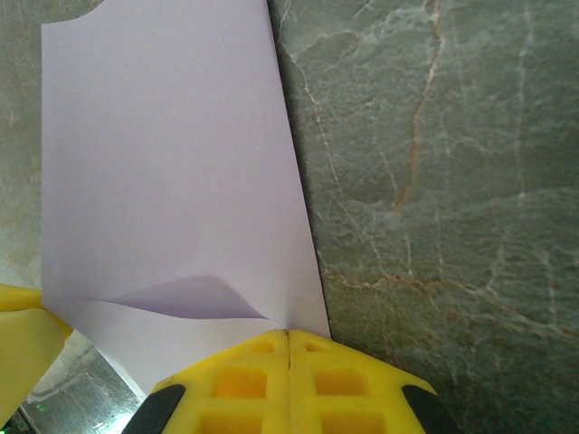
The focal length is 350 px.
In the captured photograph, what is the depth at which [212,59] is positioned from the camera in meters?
0.082

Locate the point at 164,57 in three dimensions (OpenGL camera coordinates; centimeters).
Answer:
(-3.4, 4.1, -9.1)

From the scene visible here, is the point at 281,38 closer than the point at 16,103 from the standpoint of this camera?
Yes

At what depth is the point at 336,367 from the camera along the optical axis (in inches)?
2.80

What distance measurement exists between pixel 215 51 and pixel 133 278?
7.6cm

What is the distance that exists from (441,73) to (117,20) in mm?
92

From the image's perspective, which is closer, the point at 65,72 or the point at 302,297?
the point at 302,297

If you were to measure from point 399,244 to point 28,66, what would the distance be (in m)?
0.184

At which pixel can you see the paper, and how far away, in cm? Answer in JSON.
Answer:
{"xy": [163, 162], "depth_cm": 9.9}

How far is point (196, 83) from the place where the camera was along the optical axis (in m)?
0.086

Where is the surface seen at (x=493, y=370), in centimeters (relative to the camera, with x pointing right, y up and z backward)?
(3.6, -2.8, -6.2)

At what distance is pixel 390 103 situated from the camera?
2.50 inches

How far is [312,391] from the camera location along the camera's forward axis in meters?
0.063

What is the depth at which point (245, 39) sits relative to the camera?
7.7 cm

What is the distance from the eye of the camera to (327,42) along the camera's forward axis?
2.69 inches

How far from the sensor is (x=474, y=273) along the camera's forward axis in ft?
0.200

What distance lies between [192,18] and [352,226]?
0.203 ft

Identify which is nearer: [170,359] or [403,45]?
[403,45]
